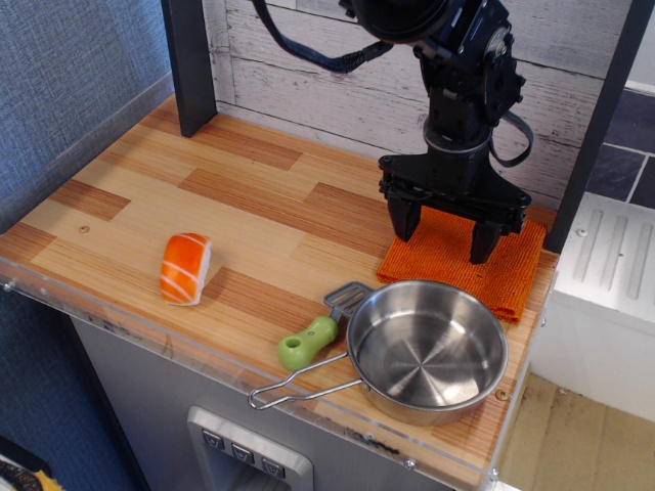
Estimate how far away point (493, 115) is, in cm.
35.0
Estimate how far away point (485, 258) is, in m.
0.432
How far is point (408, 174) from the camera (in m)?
0.416
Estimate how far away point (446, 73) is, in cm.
35.3
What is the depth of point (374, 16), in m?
0.264
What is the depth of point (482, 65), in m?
0.320
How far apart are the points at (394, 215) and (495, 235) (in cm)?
7.4
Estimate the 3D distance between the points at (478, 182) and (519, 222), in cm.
3.7
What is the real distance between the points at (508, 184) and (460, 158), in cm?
4.7
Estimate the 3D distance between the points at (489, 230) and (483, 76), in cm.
12.0
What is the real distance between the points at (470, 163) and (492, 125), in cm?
2.9
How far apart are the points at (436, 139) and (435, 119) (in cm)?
1.2
